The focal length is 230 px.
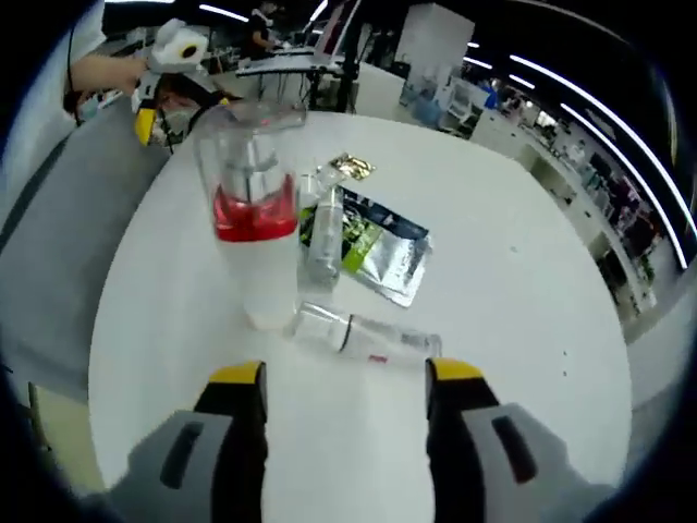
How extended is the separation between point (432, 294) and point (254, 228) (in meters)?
0.202

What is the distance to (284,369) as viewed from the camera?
0.162 metres

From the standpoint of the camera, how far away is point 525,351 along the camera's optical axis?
0.204 m

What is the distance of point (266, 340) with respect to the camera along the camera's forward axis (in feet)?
0.569

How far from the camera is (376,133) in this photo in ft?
1.557

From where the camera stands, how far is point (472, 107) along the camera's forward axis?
2.200 meters

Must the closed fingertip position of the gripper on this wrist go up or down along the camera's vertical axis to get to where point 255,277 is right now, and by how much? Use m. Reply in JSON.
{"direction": "up", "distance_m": 0.047}

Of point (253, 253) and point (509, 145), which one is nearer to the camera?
point (253, 253)

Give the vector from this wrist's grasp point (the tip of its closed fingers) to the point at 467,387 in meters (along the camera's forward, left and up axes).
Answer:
(-0.055, -0.038, 0.004)

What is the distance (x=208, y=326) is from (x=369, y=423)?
0.518 feet

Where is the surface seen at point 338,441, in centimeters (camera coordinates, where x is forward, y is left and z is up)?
(13.4, 0.6, -13.9)

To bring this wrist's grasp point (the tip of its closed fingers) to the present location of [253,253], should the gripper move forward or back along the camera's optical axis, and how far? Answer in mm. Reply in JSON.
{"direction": "back", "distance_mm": 35}

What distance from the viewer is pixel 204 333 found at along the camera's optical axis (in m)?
0.163

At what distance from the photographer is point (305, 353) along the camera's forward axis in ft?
0.570

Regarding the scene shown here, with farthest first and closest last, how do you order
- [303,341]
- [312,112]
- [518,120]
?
[518,120]
[312,112]
[303,341]

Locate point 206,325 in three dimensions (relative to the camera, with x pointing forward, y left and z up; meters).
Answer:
(0.168, 0.123, -0.057)

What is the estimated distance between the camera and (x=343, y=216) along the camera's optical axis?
0.272m

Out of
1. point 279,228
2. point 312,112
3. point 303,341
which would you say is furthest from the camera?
point 312,112

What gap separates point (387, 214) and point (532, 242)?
0.328 meters

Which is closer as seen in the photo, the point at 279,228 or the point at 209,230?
the point at 279,228

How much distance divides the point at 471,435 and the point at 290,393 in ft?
0.470

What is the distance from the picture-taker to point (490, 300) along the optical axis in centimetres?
24.2

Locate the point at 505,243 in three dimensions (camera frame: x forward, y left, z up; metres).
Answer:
(0.319, -0.271, 0.028)

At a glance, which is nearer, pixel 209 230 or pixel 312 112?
pixel 209 230

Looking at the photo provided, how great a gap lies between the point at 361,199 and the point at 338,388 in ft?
0.752

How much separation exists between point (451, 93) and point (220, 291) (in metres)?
3.713

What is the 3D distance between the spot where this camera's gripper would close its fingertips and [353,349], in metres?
0.038
